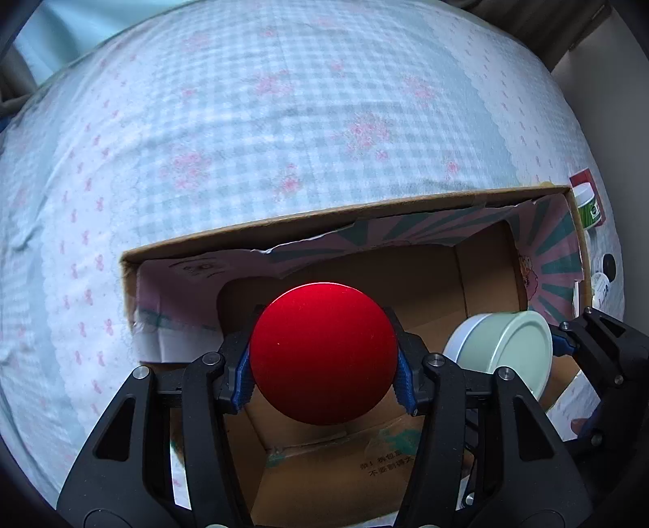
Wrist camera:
The scene depth at pixel <403, 440> is 13.7 centimeters.
The estimated depth of the red-lidded jar at <323, 353> from the camera is 7.8 centimeters.
Of pixel <375, 210> and the bed at <243, 102>, the one in front from the camera's view is pixel <375, 210>.
The Euclidean distance from the red-lidded jar at <323, 353> to the bed at <243, 102> measures 23.4 centimeters.
Looking through the camera, pixel <177, 192> is about 18.6 centimeters away.
